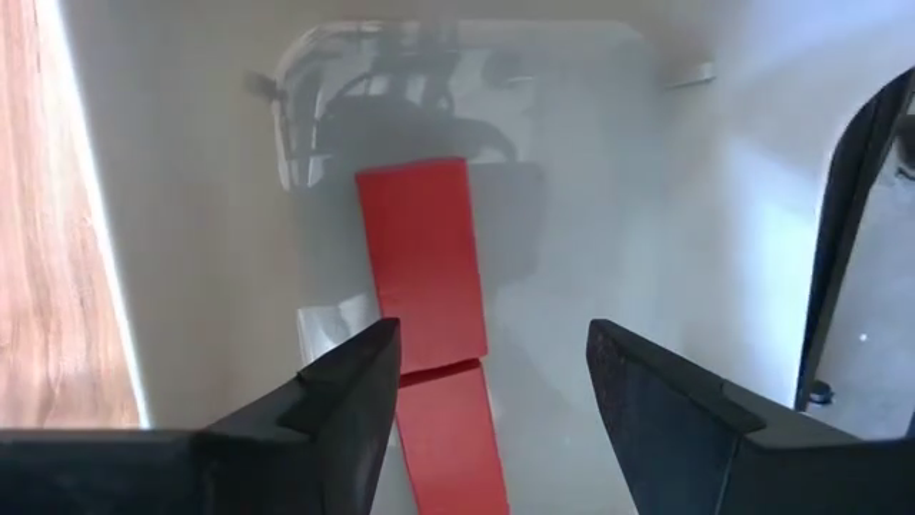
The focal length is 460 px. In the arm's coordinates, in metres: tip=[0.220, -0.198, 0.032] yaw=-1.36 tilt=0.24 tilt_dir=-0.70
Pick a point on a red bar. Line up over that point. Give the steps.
Red bar: pixel (422, 258)
Where the gripper would land: (474, 305)
Error right in the picture ≈ -0.015 m
Error up in the picture ≈ 0.015 m
Picture right, in the arm's axes = (cos(yaw), sin(yaw)) = (cos(-1.36), sin(-1.36)) = (0.209, -0.978)
Picture up, in the arm's axes = (-sin(yaw), cos(yaw)) = (0.978, 0.209)
Move = error right × picture right + error up × picture up = -0.015 × (0.209, -0.978) + 0.015 × (0.978, 0.209) = (0.012, 0.018) m
New position = tip + move = (0.220, -0.198) + (0.012, 0.018) = (0.232, -0.180) m
Distance to move = √(0.012² + 0.018²) = 0.022 m
Lined up before the move (within 0.02 m)? 0.022 ≥ 0.02, so no
